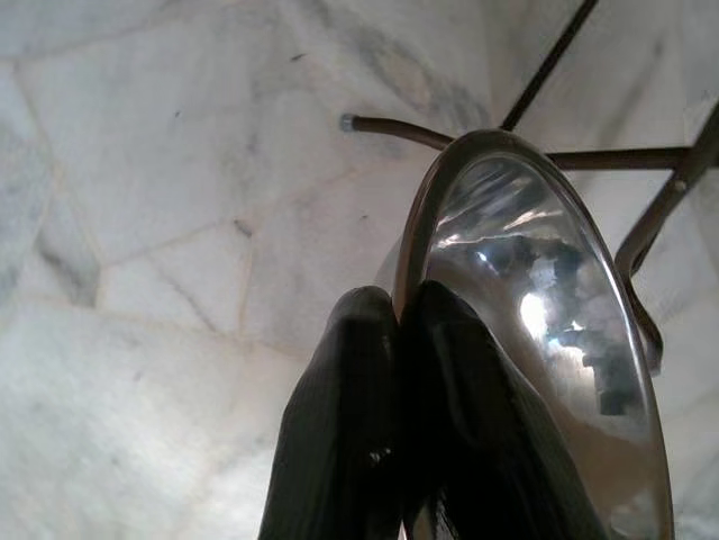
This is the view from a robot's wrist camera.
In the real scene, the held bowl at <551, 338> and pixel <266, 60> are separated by 0.65 m, point to point.
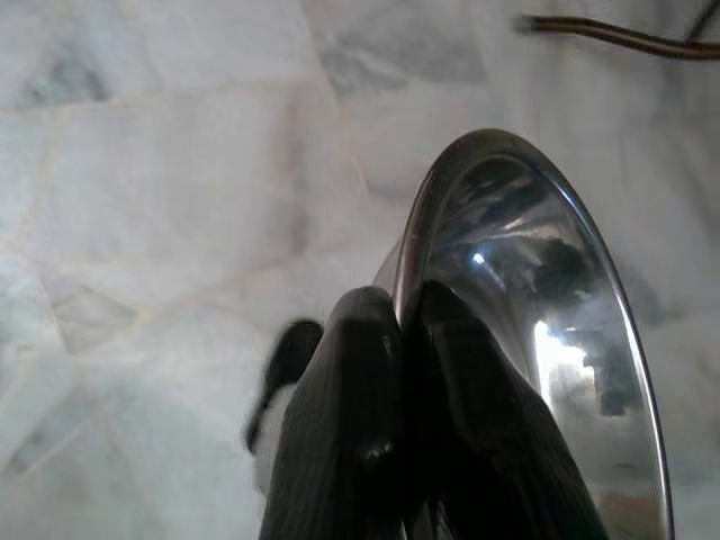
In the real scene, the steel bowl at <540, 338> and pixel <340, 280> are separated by 0.47 m, point to point.
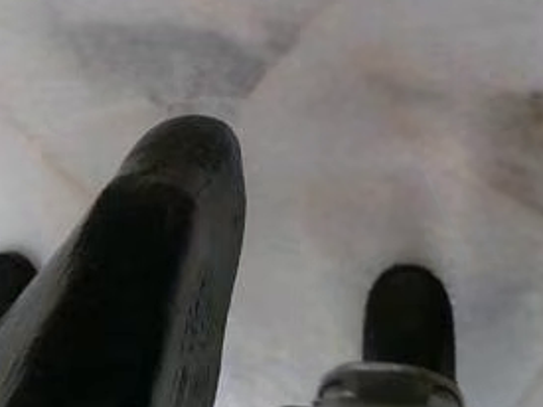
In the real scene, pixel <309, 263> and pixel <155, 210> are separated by 0.59 m, point to point.
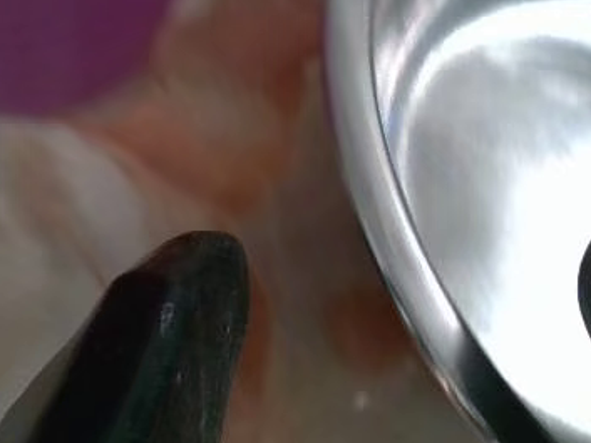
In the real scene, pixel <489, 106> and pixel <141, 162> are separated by 0.08 m, point to point.
